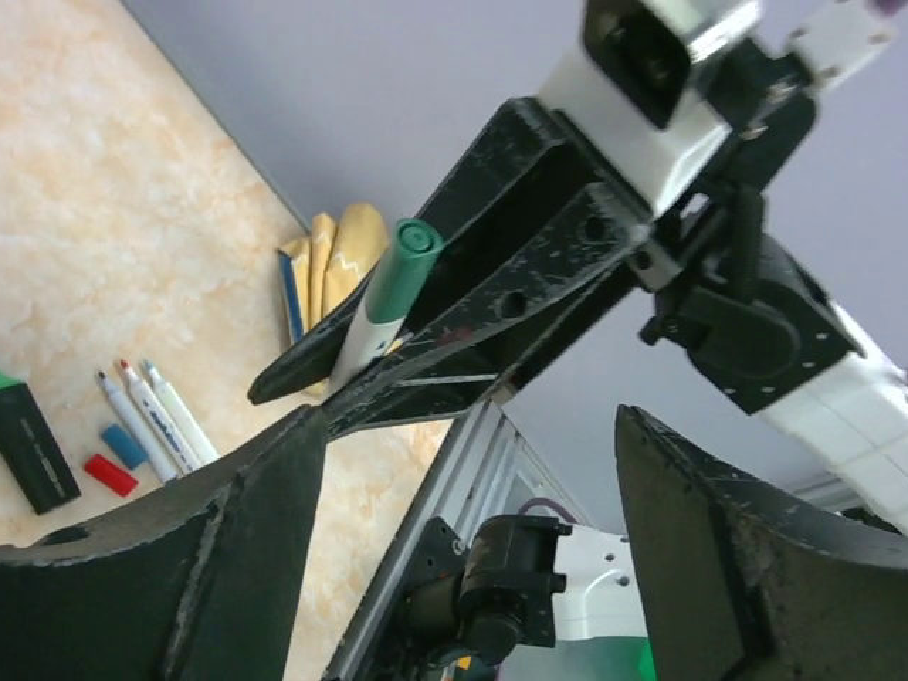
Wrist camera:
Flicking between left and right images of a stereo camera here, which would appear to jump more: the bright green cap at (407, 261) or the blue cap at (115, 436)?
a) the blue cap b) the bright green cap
b)

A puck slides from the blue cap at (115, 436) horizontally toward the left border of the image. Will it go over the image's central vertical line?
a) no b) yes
a)

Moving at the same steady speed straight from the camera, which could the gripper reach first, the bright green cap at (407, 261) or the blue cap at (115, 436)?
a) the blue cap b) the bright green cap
b)

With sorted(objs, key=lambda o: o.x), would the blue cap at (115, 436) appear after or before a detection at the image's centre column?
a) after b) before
b)

